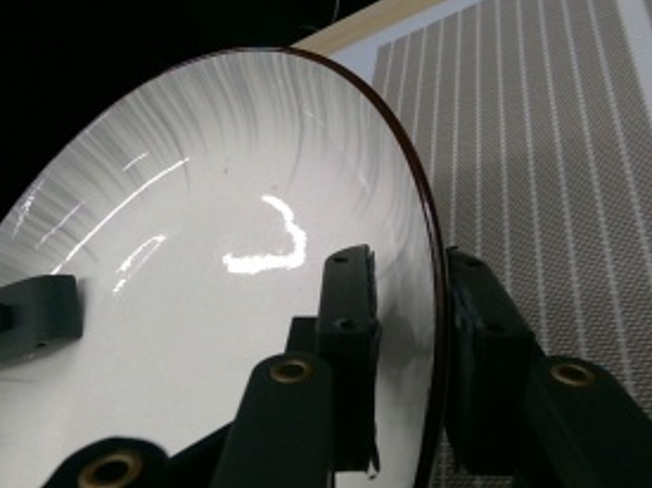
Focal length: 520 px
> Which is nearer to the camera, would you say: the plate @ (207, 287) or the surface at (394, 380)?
The surface at (394, 380) is nearer the lens.
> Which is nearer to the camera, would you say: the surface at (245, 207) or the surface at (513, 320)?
The surface at (513, 320) is nearer the lens.
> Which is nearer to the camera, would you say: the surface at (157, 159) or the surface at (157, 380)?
The surface at (157, 380) is nearer the lens.
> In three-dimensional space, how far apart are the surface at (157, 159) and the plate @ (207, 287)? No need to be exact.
Approximately 5 cm.
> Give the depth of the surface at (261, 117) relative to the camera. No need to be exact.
The depth is 15 cm.
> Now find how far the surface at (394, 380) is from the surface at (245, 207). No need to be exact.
Estimated: 9 cm.
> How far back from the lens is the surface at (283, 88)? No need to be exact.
About 14 cm from the camera.
